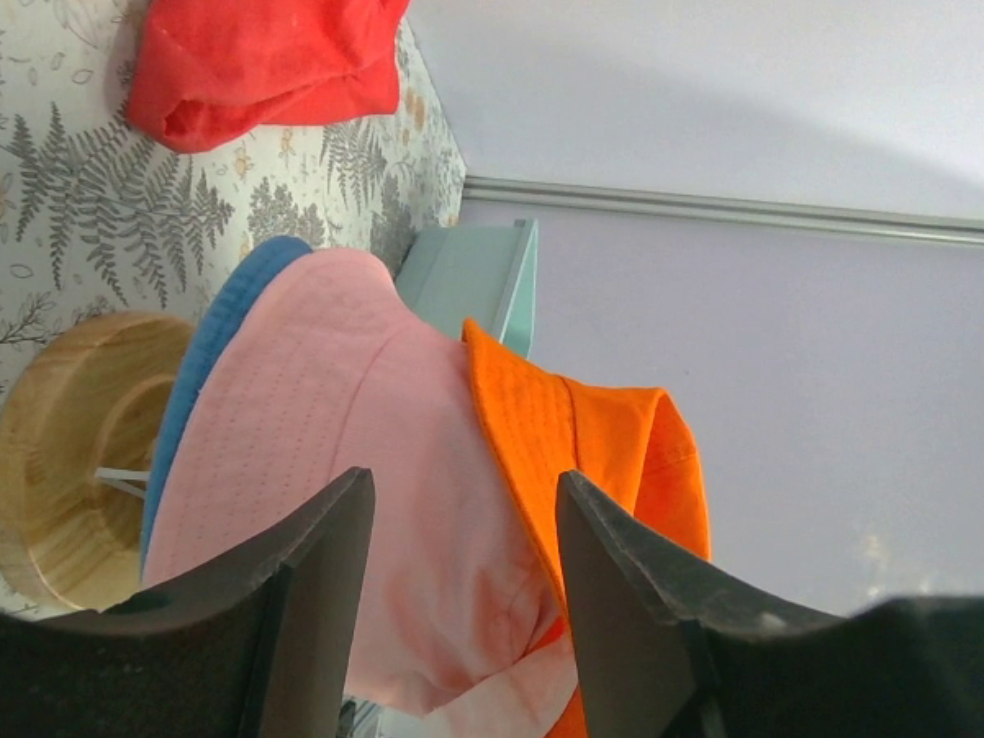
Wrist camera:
Question: Sideways adjustment for the wooden stand at pixel (85, 406)? Give it in inches.
Answer: Should be 6.6 in left.

Question: How far does the arm still need to advance before the fingertips are even with the wooden stand at pixel (85, 406)? Give it in inches.
Answer: 3.7 in more.

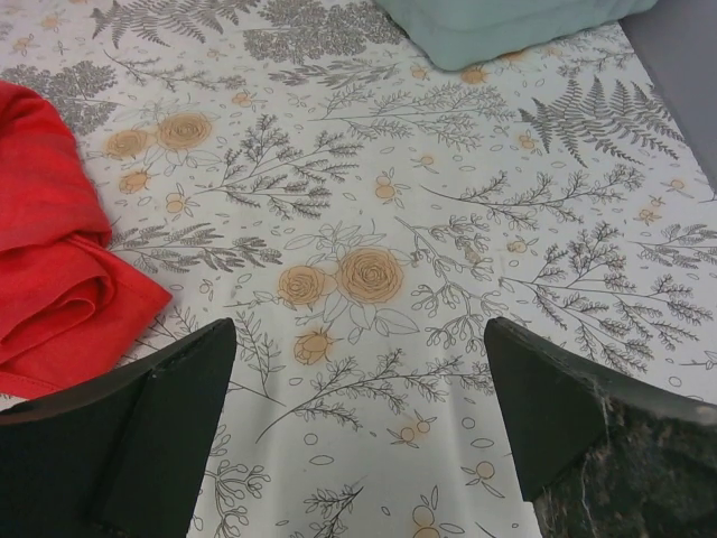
Question: Sideways adjustment for the teal bin at pixel (459, 33)? Give it in inches.
Answer: Should be 2.9 in right.

Question: How far does the arm still need to advance before the fingertips are even with the teal bin at pixel (459, 33)? Give it in inches.
Answer: 10.5 in more.

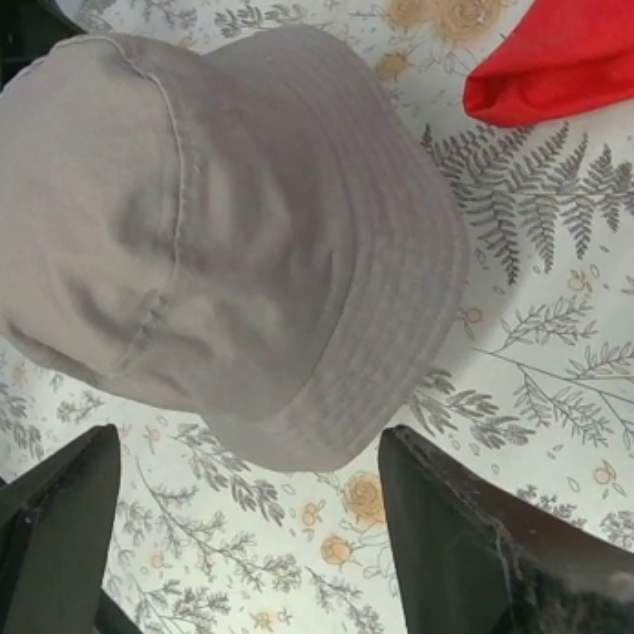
Question: Sideways adjustment for the grey hat at pixel (220, 236)? Give it in inches.
Answer: Should be 0.5 in left.

Question: How far does the arm still need to advance before the fingertips are even with the grey hat at pixel (220, 236)? Give it in inches.
Answer: 4.6 in more.

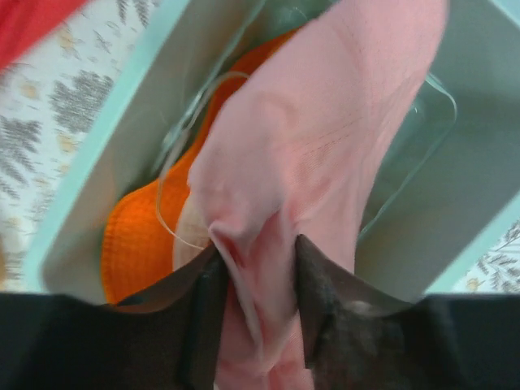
Question: Sideways adjustment for the teal bin at pixel (444, 199)? Give it in inches.
Answer: Should be 5.1 in right.

Question: How far does the arm still need to advance before the fingertips are even with the teal bin at pixel (444, 199)? Give it in inches.
Answer: 2.4 in more.

